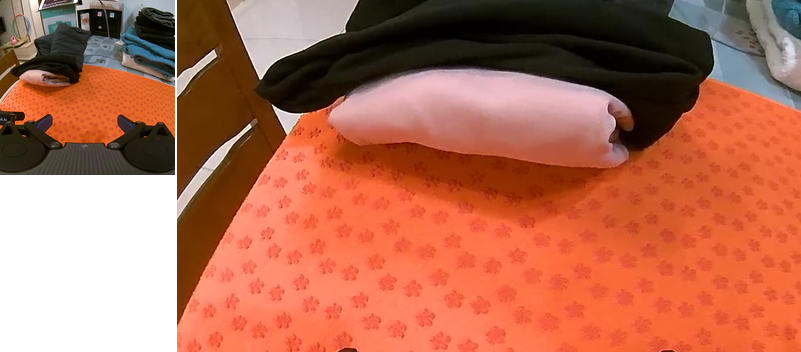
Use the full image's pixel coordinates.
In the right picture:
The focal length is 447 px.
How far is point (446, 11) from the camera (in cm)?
24.2
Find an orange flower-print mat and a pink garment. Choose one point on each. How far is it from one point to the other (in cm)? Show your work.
Orange flower-print mat: pixel (547, 260), depth ≈ 26.4 cm
Pink garment: pixel (482, 120), depth ≈ 24.8 cm
Difference across the image ≈ 8.8 cm
Depth difference = 26.4 - 24.8 = 1.6 cm
Total distance = sqrt(difference across the image^2 + depth difference^2) = sqrt(8.8^2 + 1.6^2) = 8.9 cm
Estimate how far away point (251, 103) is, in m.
0.475
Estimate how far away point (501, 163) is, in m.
0.301
